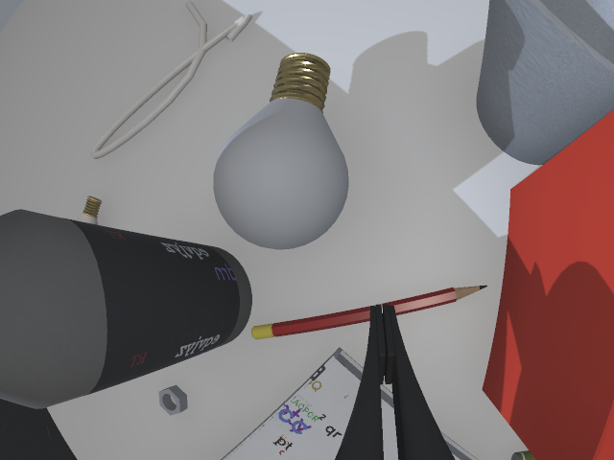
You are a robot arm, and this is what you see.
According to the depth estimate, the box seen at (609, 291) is 5.2 cm from the camera.
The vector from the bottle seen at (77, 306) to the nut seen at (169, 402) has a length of 14.0 cm.
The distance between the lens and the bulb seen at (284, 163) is 11.0 cm.
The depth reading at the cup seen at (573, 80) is 6.1 cm.
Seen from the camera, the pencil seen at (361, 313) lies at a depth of 14.5 cm.
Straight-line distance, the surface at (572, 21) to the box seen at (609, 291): 13.7 cm.
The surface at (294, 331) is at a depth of 15.1 cm.
